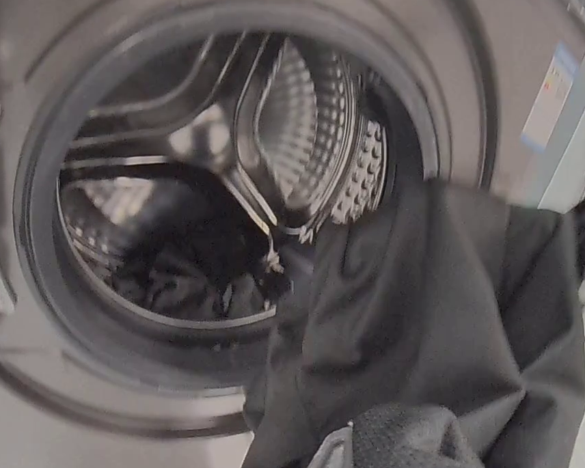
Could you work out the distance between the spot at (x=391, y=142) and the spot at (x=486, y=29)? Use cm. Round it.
Around 13 centimetres, point to point.
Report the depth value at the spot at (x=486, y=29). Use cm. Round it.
22 centimetres, roughly.
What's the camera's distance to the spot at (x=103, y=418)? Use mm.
Depth: 260 millimetres.
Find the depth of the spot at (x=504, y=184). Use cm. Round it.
Approximately 32 centimetres.
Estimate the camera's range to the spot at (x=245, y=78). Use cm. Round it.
Its depth is about 46 centimetres.
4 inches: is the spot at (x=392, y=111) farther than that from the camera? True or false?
True
